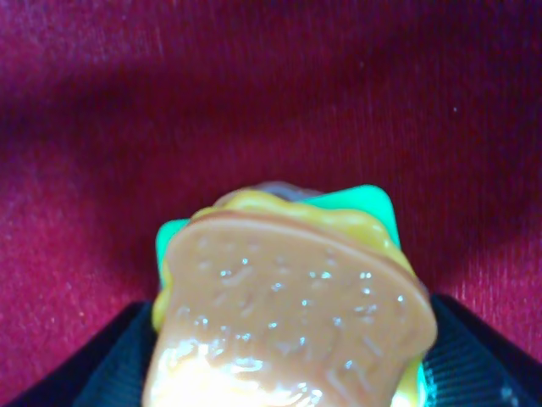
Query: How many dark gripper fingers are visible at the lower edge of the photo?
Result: Two
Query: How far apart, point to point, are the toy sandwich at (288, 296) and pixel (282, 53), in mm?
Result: Around 51 millimetres
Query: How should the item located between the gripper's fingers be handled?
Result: Grip it gently from both sides and keep it level while lifting.
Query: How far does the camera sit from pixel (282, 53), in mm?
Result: Around 109 millimetres
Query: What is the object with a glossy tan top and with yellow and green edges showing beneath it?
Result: A toy sandwich
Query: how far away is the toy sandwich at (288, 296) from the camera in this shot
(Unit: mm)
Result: Around 91 millimetres
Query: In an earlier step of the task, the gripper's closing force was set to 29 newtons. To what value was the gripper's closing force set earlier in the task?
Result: The gripper's closing force was set to 29 newtons.
